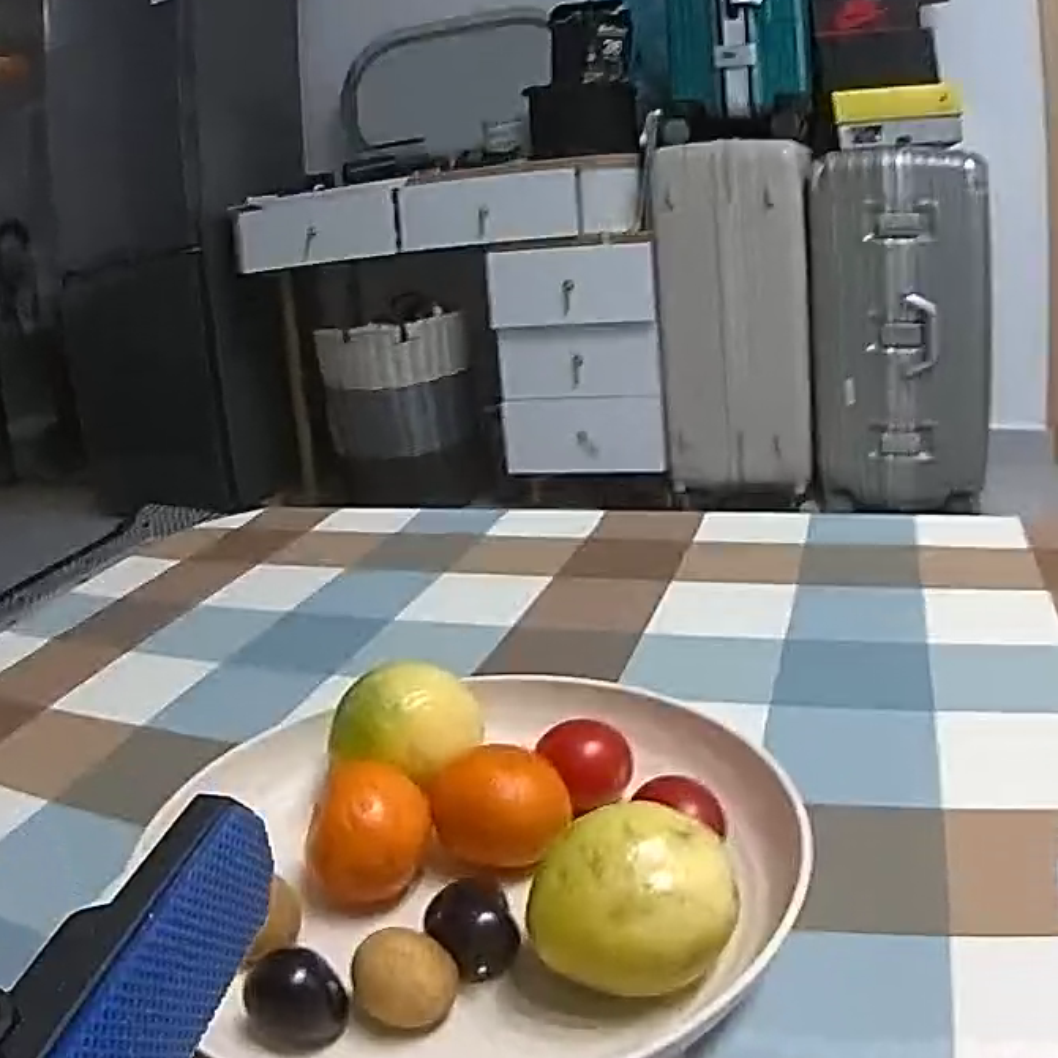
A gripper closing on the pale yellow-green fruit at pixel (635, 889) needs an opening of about 4.7 cm.
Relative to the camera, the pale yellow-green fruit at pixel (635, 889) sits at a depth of 21.1 cm.
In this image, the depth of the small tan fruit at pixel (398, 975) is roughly 20.8 cm.
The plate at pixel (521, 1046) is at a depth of 21.2 cm.
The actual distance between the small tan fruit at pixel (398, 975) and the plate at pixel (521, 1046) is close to 3.5 cm.
